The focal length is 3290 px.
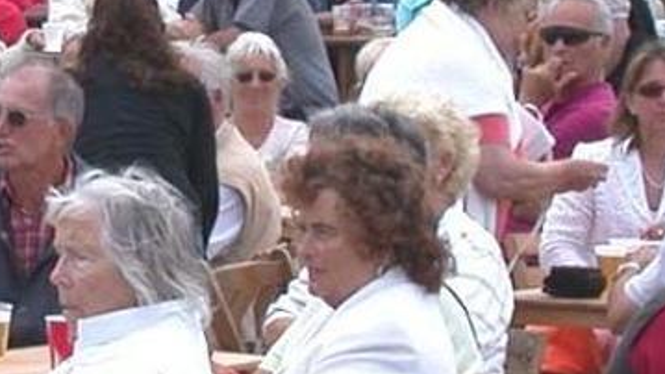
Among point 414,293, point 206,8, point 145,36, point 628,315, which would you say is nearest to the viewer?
point 414,293

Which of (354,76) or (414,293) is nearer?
(414,293)

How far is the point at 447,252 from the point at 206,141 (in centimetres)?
343

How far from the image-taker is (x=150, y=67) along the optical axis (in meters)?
9.56

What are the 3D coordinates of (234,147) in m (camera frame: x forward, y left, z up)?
(10.25, 0.31, 0.12)

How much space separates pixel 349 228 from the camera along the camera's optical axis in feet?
20.4

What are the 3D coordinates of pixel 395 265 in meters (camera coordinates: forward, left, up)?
(6.21, -0.12, -0.15)

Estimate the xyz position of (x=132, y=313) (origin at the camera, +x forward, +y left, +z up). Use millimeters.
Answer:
(5772, 351, -223)

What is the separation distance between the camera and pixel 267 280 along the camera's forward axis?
9.28 meters

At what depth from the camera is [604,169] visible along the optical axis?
906cm

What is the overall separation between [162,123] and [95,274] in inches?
145

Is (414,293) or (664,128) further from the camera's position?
(664,128)

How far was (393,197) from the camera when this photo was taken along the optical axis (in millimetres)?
6218

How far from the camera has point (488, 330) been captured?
7.45 metres

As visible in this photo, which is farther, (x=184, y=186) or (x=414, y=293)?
(x=184, y=186)

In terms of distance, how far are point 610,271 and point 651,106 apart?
2.49 feet

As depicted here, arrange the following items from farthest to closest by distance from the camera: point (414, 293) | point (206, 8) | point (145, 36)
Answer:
point (206, 8) → point (145, 36) → point (414, 293)

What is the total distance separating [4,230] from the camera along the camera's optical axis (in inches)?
316

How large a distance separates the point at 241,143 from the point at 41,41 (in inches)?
148

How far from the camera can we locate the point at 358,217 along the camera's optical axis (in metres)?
6.22

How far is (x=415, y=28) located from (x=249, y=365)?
1.62m

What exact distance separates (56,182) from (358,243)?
2076mm

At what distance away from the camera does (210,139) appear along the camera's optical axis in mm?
9720
